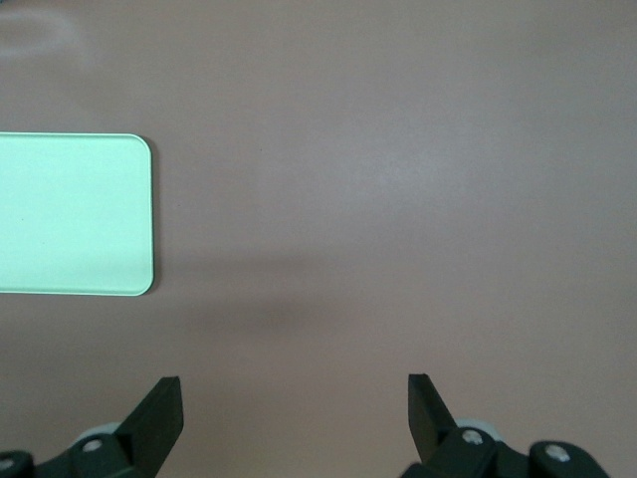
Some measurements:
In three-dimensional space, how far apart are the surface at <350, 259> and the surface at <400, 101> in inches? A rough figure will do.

approx 10 in

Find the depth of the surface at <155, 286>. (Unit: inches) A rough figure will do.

Looks like 25 in.

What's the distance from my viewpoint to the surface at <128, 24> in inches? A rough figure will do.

About 24 in.

